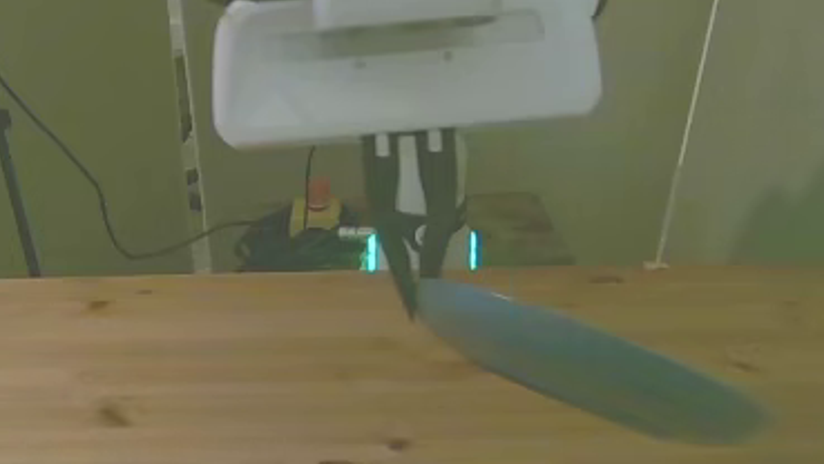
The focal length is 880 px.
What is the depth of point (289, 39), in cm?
45.1
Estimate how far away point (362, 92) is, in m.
0.449
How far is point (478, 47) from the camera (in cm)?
44.3
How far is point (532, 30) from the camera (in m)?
0.441
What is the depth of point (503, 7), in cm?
44.3
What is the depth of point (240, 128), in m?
0.457
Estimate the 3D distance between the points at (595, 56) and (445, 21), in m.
0.077
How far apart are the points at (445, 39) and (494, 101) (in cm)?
4.0
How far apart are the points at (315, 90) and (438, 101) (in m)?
0.063
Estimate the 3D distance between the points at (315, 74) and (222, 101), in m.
0.050
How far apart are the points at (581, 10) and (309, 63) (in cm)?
13.9
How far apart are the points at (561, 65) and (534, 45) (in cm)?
1.7
